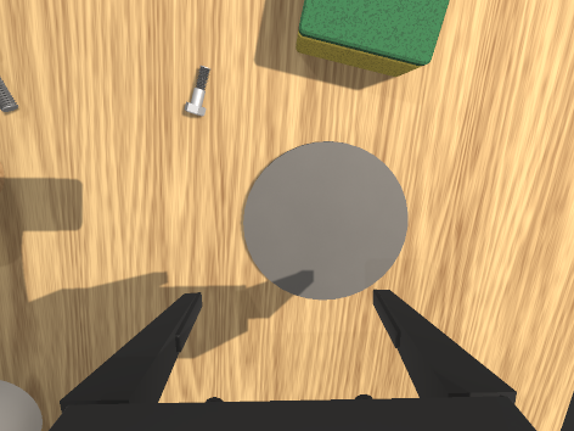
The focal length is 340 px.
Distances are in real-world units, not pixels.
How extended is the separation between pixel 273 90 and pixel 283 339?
15.1 centimetres

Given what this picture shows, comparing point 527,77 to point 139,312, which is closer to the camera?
point 527,77

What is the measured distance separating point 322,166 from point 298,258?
0.184ft

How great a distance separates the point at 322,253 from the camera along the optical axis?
200mm

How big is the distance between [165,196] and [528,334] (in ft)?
0.799

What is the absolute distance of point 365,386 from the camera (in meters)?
0.230

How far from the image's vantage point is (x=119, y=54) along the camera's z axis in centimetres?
17.5

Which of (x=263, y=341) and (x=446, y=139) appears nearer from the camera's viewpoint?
(x=446, y=139)

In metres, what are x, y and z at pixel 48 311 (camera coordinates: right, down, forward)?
(-0.149, 0.060, 0.213)

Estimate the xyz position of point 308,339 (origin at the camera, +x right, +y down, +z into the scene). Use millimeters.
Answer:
(14, 80, 220)

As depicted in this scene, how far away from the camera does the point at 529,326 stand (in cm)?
21.9

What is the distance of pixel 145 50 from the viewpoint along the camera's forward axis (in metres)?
0.175

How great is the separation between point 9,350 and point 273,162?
209 millimetres

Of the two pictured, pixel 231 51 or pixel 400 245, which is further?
pixel 400 245

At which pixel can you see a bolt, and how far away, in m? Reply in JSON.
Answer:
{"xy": [198, 94], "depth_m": 0.173}

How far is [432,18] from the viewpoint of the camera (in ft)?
0.444

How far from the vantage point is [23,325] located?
215 mm

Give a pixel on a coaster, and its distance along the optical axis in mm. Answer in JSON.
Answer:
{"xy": [325, 220], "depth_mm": 195}

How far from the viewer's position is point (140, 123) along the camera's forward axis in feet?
0.604
